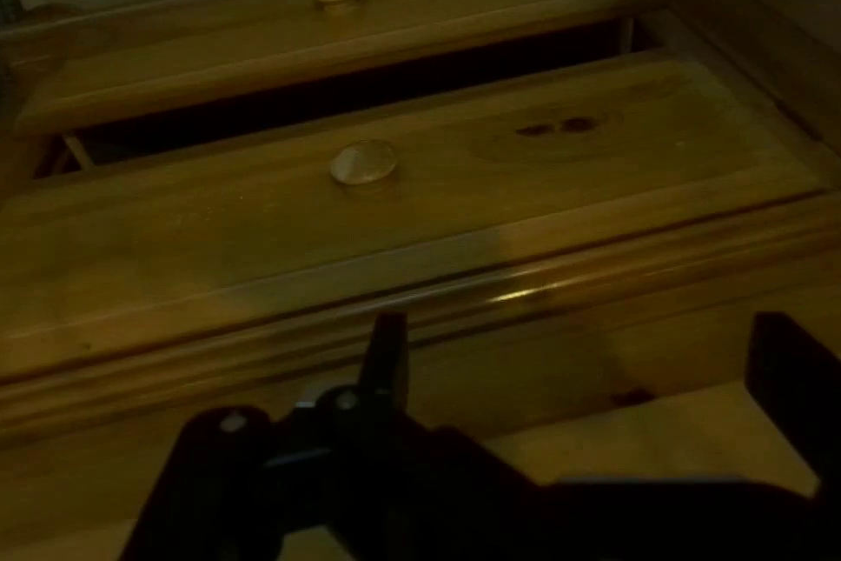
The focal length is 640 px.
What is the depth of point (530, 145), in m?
0.427
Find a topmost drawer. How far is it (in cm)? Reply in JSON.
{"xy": [185, 55], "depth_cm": 53.6}
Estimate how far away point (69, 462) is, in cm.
30.7
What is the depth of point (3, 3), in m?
0.716
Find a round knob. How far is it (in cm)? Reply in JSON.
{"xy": [363, 162], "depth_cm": 41.2}
